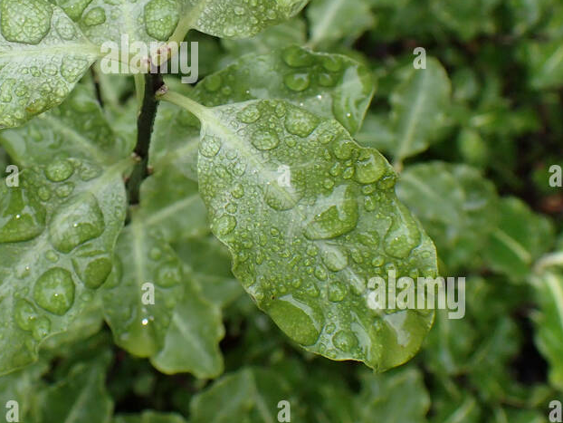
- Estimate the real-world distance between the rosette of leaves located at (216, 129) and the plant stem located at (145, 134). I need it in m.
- 0.014 meters or so.
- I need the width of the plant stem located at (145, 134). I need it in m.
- Close to 0.002 meters.
